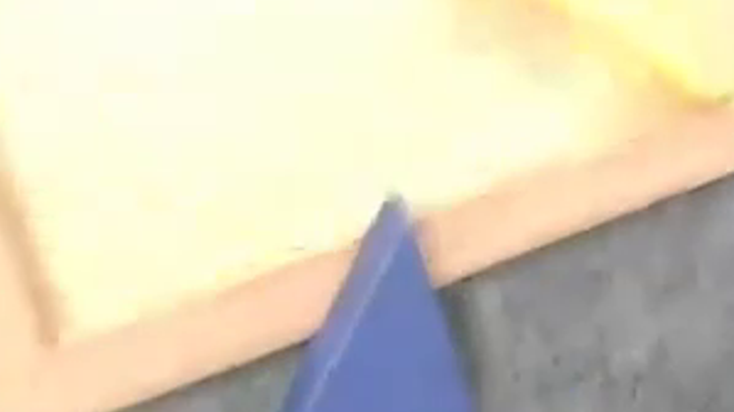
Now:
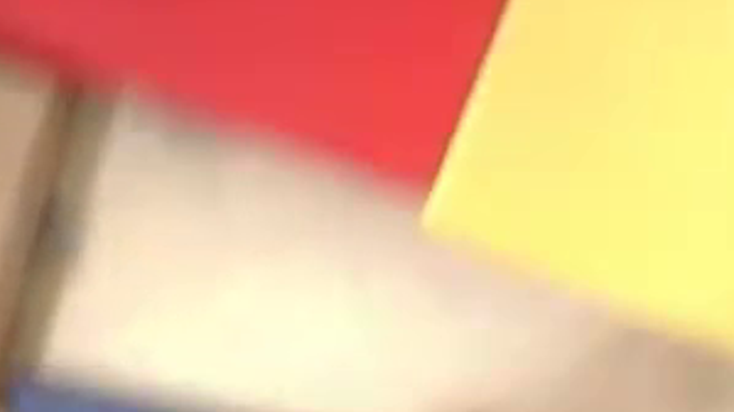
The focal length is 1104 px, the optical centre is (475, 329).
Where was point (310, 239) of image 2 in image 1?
out of view
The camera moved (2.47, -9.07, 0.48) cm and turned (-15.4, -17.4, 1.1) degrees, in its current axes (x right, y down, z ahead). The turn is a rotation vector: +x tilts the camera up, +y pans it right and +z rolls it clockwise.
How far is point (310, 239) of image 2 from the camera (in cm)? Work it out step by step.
In image 1: out of view, so can't triangulate
Depth ≈ 12.5 cm
